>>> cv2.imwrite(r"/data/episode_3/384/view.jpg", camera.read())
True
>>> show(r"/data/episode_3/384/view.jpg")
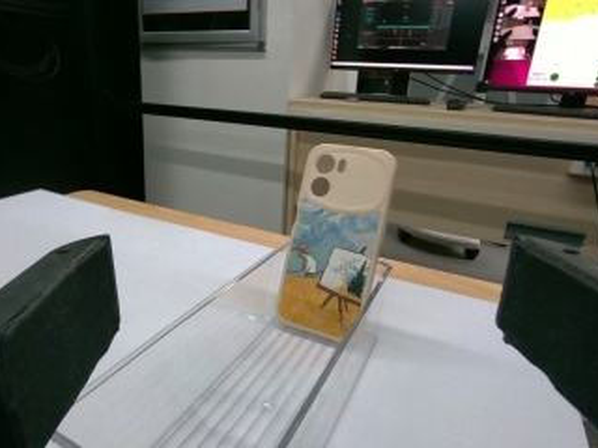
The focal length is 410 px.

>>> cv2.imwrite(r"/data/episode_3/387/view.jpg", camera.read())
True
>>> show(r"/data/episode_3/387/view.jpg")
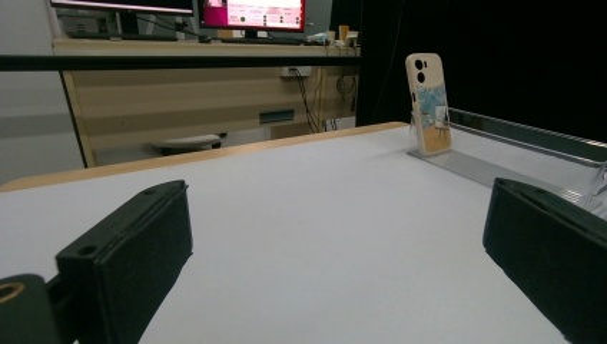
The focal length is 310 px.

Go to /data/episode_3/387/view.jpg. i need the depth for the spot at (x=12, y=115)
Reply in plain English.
In camera coordinates, the spot at (x=12, y=115) has a depth of 110cm.

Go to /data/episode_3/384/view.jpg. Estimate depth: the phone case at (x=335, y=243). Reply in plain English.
The phone case at (x=335, y=243) lies at roughly 36cm from the camera.

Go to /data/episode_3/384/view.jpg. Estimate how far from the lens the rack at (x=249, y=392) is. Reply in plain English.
The z-distance from the camera to the rack at (x=249, y=392) is 29cm.

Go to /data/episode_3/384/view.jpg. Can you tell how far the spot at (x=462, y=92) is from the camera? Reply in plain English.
The spot at (x=462, y=92) sits 213cm from the camera.

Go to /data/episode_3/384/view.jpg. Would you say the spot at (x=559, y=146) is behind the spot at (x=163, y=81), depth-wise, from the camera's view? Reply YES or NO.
NO

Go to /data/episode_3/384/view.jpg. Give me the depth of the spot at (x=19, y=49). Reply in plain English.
The spot at (x=19, y=49) is at a depth of 138cm.

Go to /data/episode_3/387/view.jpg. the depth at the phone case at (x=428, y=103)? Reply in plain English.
In camera coordinates, the phone case at (x=428, y=103) has a depth of 51cm.

